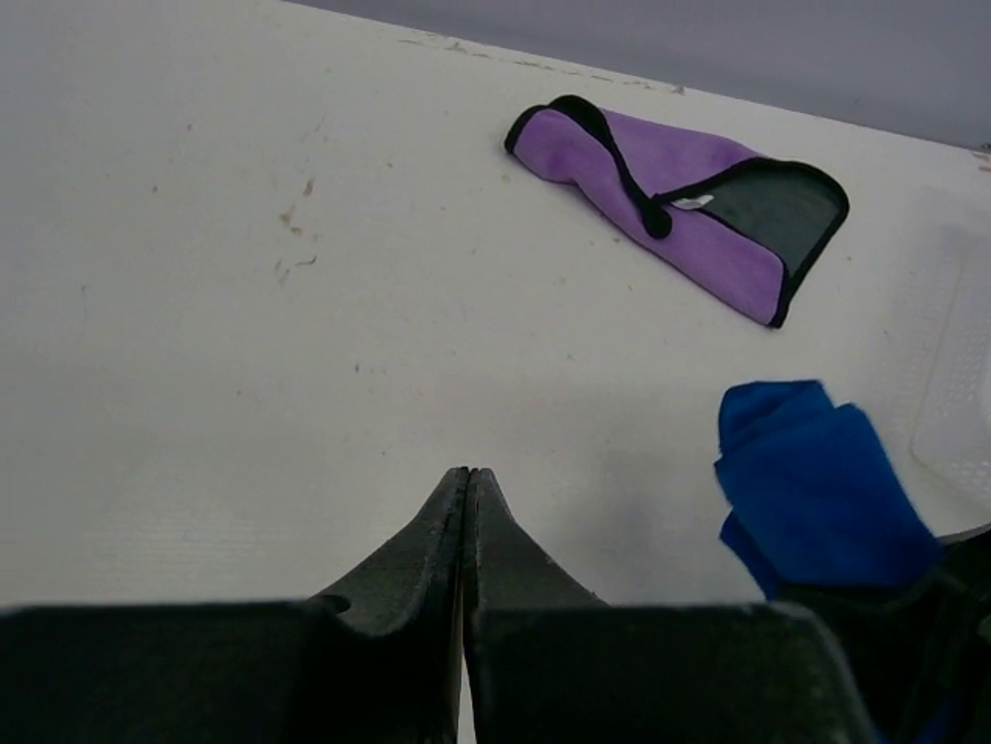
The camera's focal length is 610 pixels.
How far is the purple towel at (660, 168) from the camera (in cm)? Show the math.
True span ≈ 28.4 cm
Opposite edges: (551, 103), (813, 260)
Span in the image = √((813 − 551)² + (260 − 103)²) = 305 px
Depth = focal length × true span / span in the image = 610 × 28.4 / 305 = 56.8 cm
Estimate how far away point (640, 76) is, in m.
0.625
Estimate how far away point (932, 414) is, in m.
0.532
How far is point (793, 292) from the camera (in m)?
0.543
